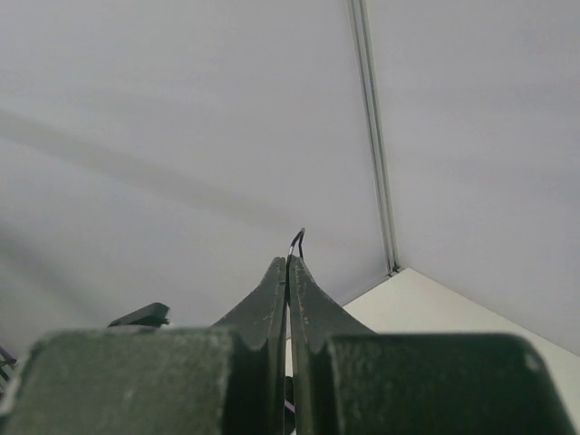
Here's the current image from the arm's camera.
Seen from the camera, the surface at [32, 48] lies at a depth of 59.9 cm.
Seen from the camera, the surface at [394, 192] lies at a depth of 105.7 cm.
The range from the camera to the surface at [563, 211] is 65.4 cm.
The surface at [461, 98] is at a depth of 73.9 cm.
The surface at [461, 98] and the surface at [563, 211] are 29.6 cm apart.
